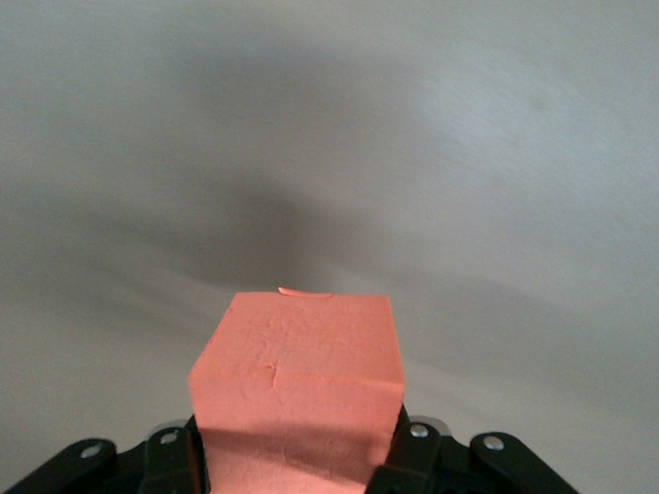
Query: Find the distance between pixel 566,28 and the camera.
Result: approximately 0.204 meters
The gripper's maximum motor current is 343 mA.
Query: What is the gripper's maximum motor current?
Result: The gripper's maximum motor current is 343 mA.
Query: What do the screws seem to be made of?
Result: The screws seem to be made of metal.
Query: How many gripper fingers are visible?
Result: Two fingers
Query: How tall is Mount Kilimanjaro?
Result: About 5,895 metres
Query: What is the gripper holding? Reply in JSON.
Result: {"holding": "orange-pink block"}
